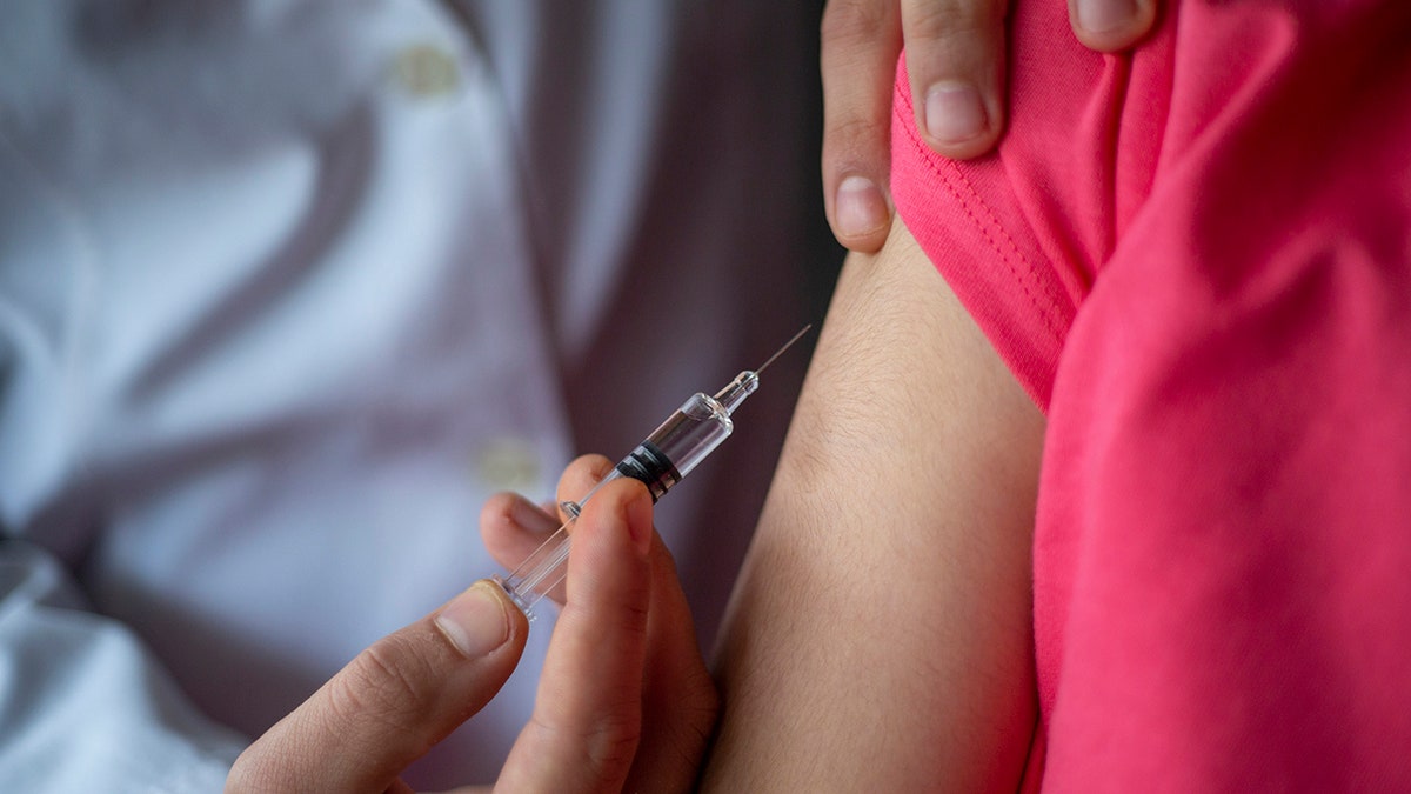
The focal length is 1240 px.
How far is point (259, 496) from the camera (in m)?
0.303
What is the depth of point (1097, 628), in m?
0.181
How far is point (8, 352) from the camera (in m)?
0.289
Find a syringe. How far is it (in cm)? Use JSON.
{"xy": [647, 469], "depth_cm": 23.3}
